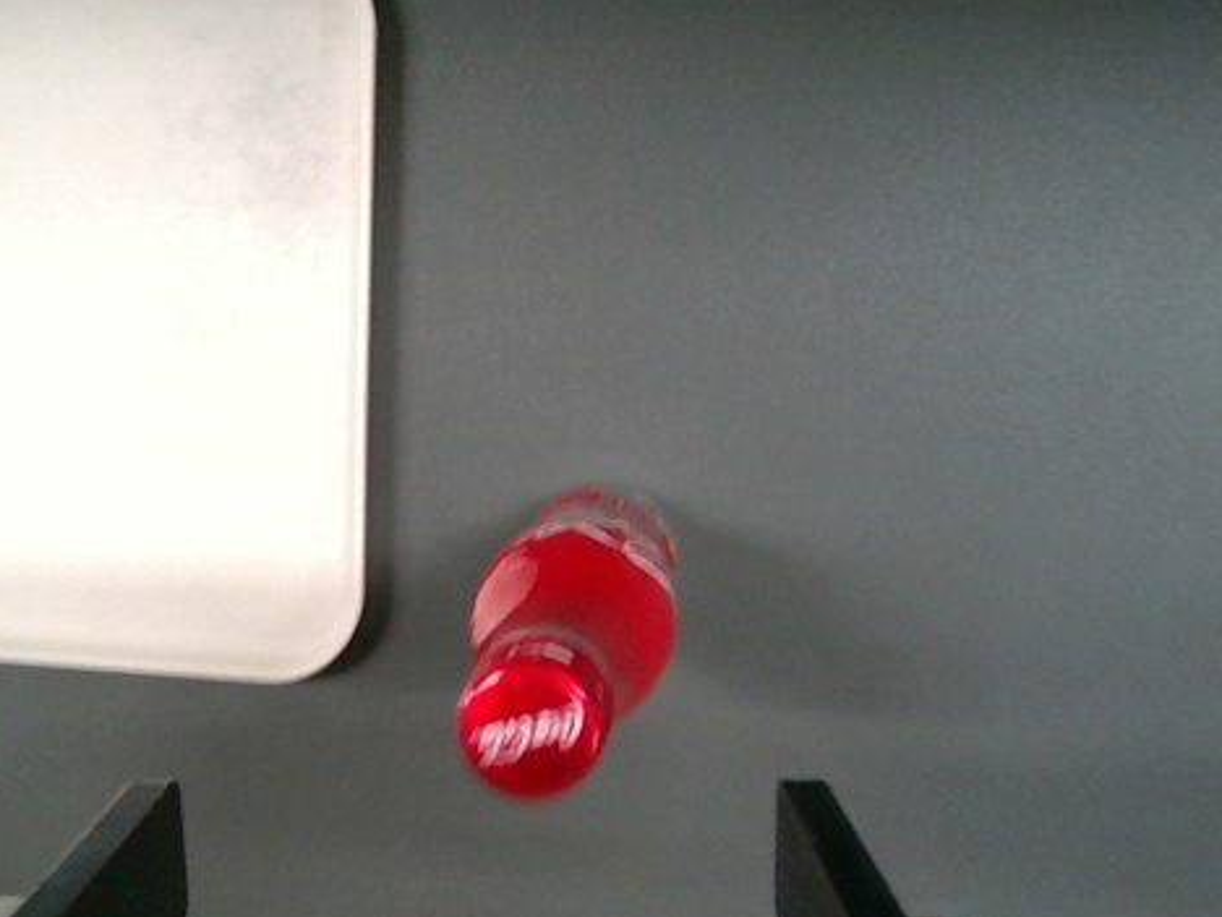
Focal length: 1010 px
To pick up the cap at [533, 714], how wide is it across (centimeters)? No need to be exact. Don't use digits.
three centimetres
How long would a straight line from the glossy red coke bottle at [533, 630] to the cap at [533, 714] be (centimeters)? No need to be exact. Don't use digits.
two centimetres
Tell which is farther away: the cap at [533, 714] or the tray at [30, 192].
the tray
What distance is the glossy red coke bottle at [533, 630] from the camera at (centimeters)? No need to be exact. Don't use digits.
nineteen centimetres
